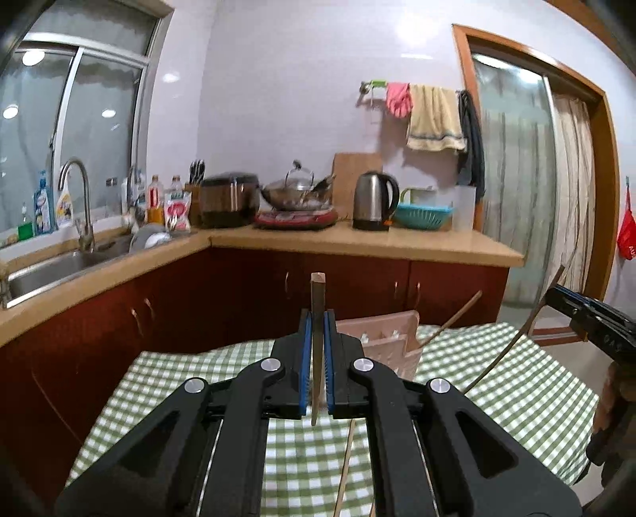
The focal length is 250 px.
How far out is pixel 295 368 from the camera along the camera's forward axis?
0.074 m

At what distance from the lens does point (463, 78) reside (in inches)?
35.75

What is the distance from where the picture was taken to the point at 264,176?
4.420 ft

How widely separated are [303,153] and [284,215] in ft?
1.709

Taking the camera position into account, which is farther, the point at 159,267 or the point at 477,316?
the point at 477,316

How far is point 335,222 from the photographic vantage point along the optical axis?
44.16 inches

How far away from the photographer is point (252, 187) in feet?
3.409

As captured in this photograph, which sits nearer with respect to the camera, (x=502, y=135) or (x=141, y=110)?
(x=141, y=110)

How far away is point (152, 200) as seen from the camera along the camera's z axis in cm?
94.9

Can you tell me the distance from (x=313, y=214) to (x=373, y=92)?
30.44 inches

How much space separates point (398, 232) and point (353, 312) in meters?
0.349

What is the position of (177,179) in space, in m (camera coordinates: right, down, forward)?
(-0.704, -0.387, 1.032)

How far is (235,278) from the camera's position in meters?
0.891

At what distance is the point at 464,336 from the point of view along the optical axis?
53.1 cm

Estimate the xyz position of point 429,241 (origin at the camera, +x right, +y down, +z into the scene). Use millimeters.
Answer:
(384, -54, 779)

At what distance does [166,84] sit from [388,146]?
138.4cm
